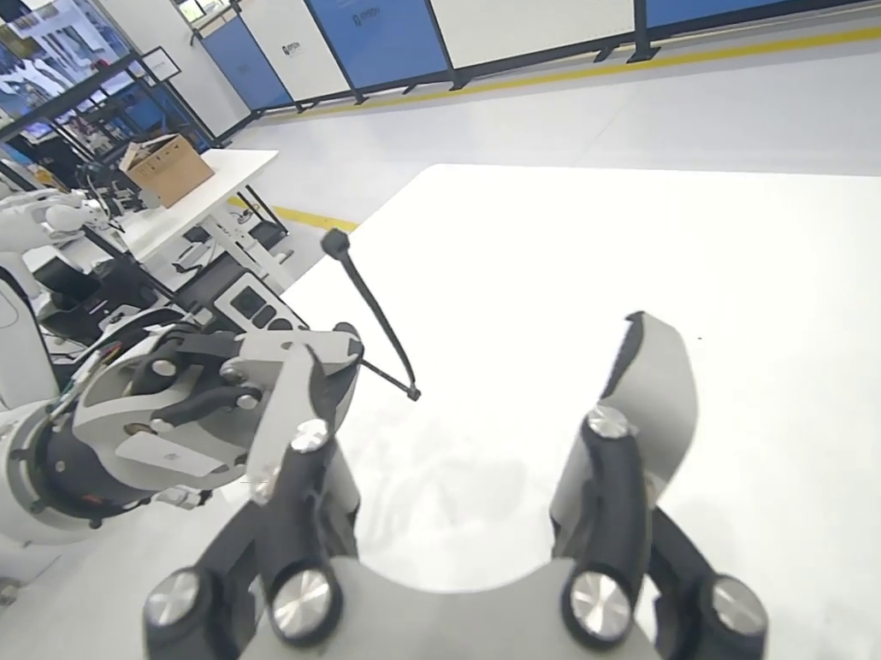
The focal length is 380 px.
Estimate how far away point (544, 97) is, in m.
2.224
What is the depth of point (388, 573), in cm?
28.8
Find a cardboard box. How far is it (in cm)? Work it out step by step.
Location: (164, 165)
Endpoints: (139, 186), (189, 144)
Size in the image = sqrt((189 - 139)**2 + (186 - 144)**2) = 65 px
Physical size ~ 22.6 cm
Depth = focal length * physical size / size in the image = 380 * 22.6 / 65 = 132.1 cm
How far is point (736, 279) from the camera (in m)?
0.328
